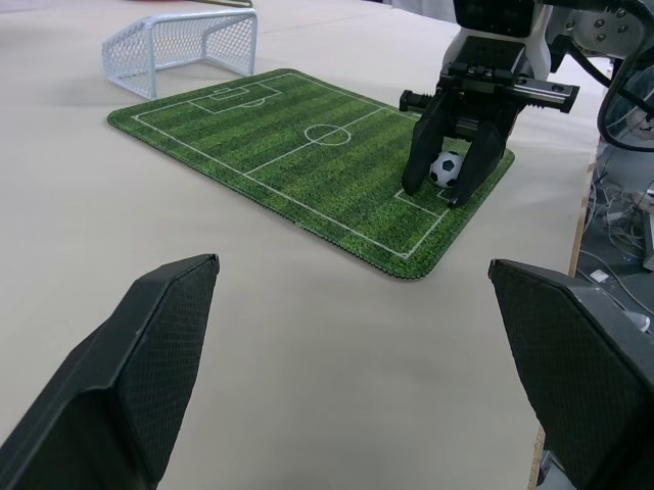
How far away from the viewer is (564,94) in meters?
0.225

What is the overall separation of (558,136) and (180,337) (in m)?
0.391

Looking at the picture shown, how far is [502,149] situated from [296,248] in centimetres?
13.7

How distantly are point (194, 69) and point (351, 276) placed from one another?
28.6 cm

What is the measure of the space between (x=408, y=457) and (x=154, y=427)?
0.268 feet

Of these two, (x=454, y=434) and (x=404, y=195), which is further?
(x=404, y=195)

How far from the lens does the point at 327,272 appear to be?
0.178m

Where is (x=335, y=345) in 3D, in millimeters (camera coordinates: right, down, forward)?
(4, 37, 148)

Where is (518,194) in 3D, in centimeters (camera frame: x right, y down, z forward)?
(12.6, -3.4, 26.1)

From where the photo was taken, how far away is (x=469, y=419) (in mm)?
132

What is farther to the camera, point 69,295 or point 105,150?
point 105,150

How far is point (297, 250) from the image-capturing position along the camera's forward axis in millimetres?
187

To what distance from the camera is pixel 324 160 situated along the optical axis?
256 millimetres

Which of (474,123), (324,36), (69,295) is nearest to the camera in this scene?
(69,295)

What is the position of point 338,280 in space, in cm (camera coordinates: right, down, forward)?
(0.6, 1.5, 17.5)

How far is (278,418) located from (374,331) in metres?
0.050

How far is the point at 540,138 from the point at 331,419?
0.329 metres

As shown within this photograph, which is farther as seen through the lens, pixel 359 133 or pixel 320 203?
pixel 359 133

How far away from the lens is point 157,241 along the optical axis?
0.587ft

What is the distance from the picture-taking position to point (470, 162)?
0.732ft

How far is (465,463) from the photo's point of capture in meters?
0.120

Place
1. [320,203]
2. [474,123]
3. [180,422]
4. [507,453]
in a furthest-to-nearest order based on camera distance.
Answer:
1. [474,123]
2. [320,203]
3. [507,453]
4. [180,422]

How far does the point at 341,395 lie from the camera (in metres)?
0.132
